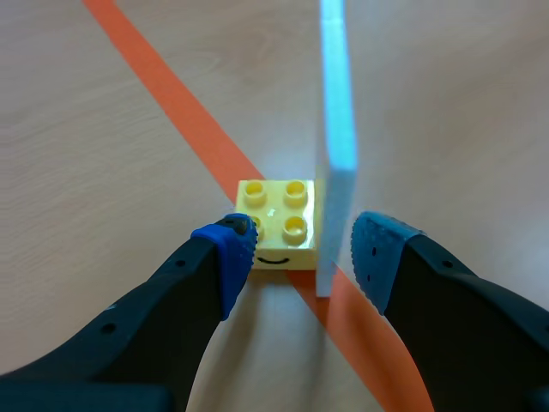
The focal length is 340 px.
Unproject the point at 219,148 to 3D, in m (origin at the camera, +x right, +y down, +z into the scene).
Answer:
(-0.029, -0.033, 0.171)

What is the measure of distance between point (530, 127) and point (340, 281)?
0.133m

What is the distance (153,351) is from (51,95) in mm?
187

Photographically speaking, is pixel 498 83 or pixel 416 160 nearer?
pixel 416 160

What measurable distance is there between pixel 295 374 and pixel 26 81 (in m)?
0.228

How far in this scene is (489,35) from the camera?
21.4 centimetres

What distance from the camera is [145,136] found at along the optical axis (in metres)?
0.176

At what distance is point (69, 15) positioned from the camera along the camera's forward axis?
242 millimetres

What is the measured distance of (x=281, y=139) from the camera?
172 millimetres

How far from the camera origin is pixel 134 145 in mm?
174

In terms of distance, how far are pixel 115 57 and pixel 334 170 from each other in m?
0.206

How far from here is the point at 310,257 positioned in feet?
0.418

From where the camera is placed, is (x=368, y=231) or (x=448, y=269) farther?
(x=368, y=231)

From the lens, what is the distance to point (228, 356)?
0.119 m

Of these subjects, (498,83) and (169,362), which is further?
(498,83)

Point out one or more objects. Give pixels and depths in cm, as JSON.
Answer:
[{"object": "white leaf card", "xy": [337, 128], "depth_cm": 6.7}, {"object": "desk", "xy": [447, 104], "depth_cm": 18.2}, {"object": "yellow brick", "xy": [276, 215], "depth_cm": 14.5}]

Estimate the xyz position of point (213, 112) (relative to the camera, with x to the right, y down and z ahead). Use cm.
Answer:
(-3.5, -5.5, 18.4)

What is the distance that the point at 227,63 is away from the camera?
207 millimetres
